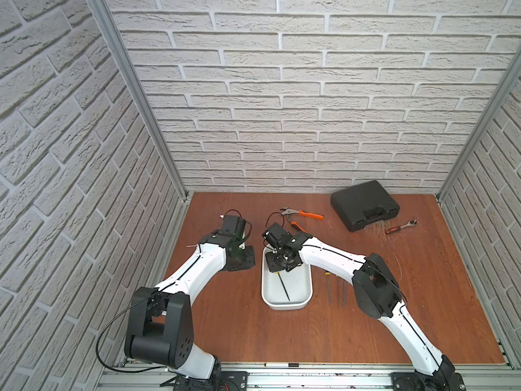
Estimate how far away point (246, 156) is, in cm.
112.2
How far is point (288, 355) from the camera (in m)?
0.812
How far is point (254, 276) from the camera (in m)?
0.972
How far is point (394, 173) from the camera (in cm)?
118.8
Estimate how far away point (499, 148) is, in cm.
91.8
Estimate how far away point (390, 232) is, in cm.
109.0
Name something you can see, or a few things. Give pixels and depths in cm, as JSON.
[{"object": "black plastic tool case", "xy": [358, 206], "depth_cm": 112.7}, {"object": "red handled ratchet wrench", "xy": [394, 229], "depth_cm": 110.0}]
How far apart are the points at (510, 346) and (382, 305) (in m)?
0.594
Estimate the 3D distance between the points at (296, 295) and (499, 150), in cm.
84.6
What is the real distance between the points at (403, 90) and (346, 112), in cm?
19.6
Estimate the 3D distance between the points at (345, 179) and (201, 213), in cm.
64.8
